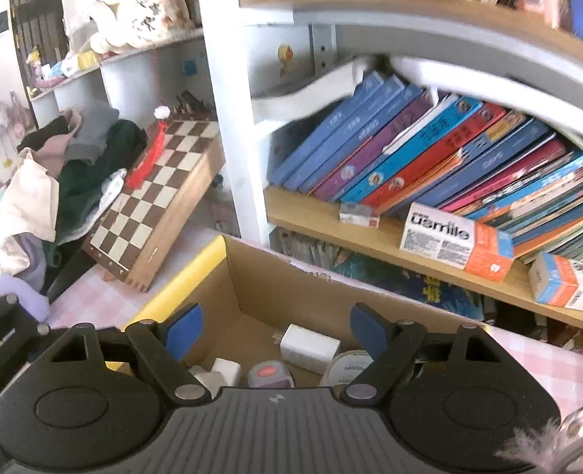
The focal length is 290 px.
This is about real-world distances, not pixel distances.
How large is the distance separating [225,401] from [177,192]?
13.78 inches

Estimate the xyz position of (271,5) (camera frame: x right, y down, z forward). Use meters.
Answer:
(-0.017, -0.239, 0.229)

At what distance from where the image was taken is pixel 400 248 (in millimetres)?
340

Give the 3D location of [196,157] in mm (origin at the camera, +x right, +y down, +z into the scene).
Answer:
(-131, -111, 380)

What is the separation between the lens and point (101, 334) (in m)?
0.07

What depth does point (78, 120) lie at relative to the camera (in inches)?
16.66

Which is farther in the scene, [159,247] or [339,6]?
[159,247]

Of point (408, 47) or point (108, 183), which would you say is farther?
point (108, 183)

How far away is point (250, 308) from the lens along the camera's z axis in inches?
12.21

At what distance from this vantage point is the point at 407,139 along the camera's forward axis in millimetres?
310

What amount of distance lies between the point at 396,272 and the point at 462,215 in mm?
141

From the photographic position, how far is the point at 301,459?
0.04 metres

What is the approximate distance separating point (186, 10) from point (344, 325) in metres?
0.46

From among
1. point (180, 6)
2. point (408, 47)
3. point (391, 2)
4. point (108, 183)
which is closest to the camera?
point (391, 2)

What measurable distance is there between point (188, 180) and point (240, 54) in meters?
0.18

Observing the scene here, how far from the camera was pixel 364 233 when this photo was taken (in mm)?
367

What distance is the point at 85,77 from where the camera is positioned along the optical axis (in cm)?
67.9

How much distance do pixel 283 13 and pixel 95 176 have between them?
400 millimetres

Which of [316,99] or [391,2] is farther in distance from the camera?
[316,99]

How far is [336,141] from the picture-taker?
0.37 meters

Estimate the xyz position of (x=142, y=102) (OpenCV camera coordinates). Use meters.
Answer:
(-0.355, -0.326, 0.584)

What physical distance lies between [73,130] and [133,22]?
267 millimetres

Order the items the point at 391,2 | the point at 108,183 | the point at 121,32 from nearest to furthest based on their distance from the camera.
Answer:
the point at 391,2
the point at 121,32
the point at 108,183
